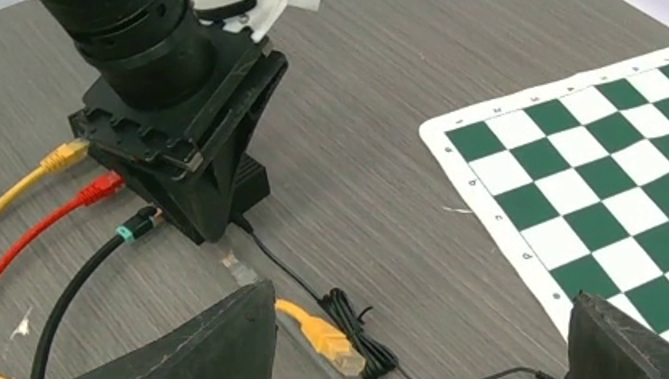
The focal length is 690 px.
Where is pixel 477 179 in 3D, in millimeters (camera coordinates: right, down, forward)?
(109, -7, 517)

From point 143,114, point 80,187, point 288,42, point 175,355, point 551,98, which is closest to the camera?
point 175,355

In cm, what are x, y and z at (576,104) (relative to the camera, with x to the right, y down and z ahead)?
(20.7, -7.2, 57.1)

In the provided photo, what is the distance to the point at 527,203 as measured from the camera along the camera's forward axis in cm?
50.1

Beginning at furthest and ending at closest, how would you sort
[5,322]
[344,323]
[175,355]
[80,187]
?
1. [80,187]
2. [5,322]
3. [344,323]
4. [175,355]

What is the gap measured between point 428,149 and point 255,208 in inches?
5.56

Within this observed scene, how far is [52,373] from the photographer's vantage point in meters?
0.423

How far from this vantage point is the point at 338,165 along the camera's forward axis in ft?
1.741

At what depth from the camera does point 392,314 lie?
1.453 ft

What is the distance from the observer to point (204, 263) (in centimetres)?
47.3

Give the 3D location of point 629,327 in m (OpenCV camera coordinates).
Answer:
(0.050, 0.023, 0.110)

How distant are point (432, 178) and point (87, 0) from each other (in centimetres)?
28.0

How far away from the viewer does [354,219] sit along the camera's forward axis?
49.5 cm

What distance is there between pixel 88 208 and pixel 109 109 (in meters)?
0.142

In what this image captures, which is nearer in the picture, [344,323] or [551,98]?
[344,323]

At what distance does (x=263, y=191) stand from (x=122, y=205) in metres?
0.098

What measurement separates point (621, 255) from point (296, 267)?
227 mm

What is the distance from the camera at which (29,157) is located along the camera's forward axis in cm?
54.1

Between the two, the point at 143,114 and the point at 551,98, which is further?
the point at 551,98

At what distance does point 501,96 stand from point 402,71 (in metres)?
0.089

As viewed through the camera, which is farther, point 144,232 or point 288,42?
point 288,42

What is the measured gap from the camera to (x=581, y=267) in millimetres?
461

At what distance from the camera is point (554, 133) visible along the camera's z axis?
54.8 centimetres
